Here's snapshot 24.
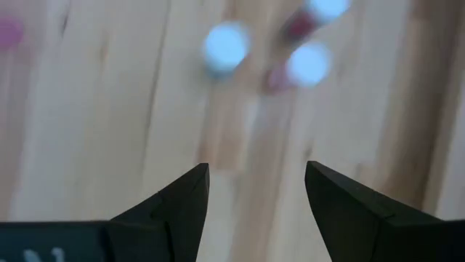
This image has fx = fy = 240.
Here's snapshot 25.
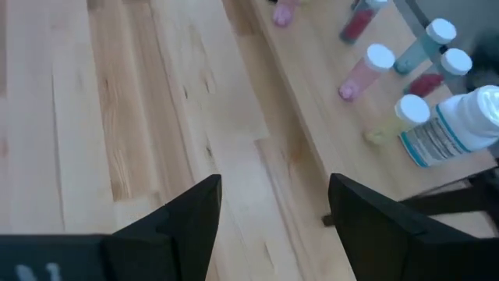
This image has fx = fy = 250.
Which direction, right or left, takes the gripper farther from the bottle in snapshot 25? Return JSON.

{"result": "left"}

